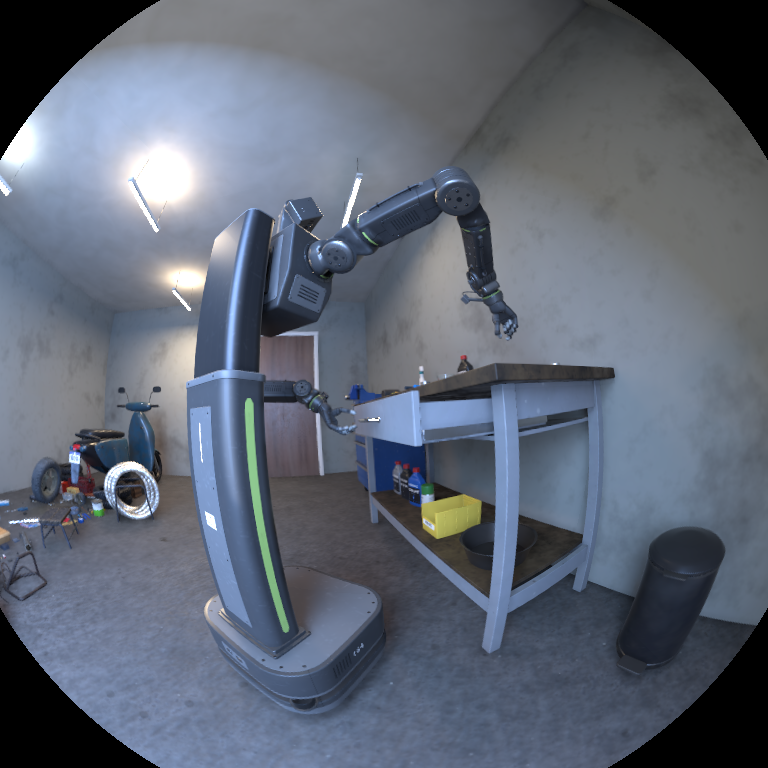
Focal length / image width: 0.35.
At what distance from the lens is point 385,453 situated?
2120mm

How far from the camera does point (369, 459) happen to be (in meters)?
1.823

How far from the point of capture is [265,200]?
1.744m

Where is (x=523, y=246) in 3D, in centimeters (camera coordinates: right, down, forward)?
(68.7, -67.7, 107.6)

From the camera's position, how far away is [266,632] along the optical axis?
0.357 m

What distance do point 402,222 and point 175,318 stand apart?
4.309 meters

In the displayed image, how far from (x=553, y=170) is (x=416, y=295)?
1619mm

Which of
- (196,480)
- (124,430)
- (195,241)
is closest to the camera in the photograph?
(196,480)

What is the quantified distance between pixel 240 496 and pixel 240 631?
1.368ft

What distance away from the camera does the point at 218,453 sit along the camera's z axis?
0.409 meters

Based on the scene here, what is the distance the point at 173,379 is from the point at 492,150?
4.493 meters

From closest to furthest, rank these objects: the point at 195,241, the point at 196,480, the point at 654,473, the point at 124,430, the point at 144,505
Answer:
the point at 196,480
the point at 654,473
the point at 144,505
the point at 195,241
the point at 124,430

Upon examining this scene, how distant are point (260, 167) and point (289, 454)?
130.46 inches

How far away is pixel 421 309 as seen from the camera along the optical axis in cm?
222.4

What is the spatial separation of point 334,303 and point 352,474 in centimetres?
257.7

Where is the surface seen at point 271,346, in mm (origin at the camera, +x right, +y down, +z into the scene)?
(-1595, -532, 3548)

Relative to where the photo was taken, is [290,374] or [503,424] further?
[290,374]

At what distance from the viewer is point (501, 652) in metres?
0.468

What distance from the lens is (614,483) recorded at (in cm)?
67.4

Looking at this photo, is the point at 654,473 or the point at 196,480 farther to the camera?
the point at 654,473

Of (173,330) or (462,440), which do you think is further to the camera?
(173,330)

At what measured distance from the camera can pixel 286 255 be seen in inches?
21.91

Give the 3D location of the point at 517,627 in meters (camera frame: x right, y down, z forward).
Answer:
(0.458, 0.835, 0.563)
